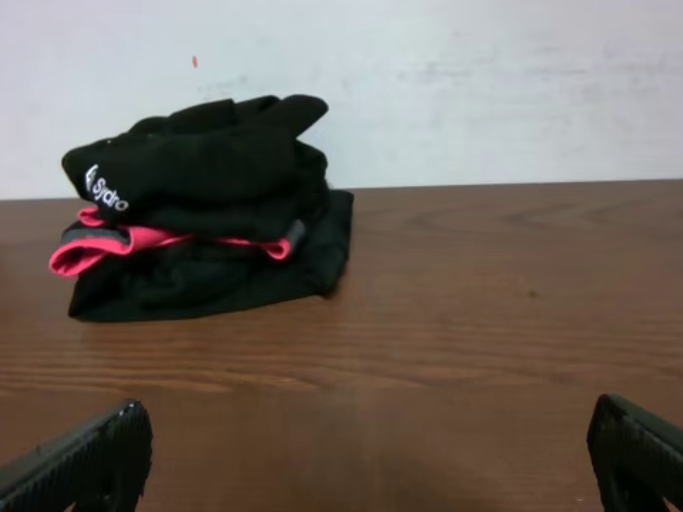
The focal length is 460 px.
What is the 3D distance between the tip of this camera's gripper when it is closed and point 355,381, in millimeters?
238

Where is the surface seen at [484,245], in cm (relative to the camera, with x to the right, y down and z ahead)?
(14.8, -1.1, 47.3)

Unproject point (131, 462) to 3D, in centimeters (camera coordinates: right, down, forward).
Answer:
(-4.0, 4.0, 8.9)

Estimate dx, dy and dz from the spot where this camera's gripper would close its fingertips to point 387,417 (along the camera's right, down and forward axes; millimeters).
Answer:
(27, 71, 203)

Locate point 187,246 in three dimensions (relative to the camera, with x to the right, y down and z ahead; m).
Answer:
(-0.124, -0.008, 0.379)

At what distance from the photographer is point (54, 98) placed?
581mm

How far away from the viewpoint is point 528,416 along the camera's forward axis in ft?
0.95

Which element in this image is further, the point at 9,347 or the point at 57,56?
the point at 57,56

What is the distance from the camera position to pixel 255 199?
1.228 ft

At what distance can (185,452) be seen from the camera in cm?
28.6

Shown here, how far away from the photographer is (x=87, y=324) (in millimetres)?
401

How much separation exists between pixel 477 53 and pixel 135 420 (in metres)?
0.55

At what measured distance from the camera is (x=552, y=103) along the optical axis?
1.806ft

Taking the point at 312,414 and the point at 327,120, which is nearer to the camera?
the point at 312,414

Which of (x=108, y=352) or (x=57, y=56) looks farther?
(x=57, y=56)

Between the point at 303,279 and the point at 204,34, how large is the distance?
1.074 ft

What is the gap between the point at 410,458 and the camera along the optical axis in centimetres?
27.2

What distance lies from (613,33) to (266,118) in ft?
1.34

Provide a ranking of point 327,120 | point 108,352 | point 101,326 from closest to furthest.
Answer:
1. point 108,352
2. point 101,326
3. point 327,120

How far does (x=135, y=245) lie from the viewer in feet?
1.18

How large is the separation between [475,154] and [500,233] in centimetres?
14.4

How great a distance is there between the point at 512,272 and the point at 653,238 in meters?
0.17

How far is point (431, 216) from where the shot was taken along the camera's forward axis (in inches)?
21.15

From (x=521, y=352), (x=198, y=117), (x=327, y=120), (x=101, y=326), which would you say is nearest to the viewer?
(x=521, y=352)

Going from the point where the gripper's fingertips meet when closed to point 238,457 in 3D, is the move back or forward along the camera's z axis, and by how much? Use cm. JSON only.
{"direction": "forward", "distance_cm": 18.5}

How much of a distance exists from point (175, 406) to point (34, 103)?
0.48m

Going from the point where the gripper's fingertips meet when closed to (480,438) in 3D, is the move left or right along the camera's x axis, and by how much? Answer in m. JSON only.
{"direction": "right", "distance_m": 0.082}
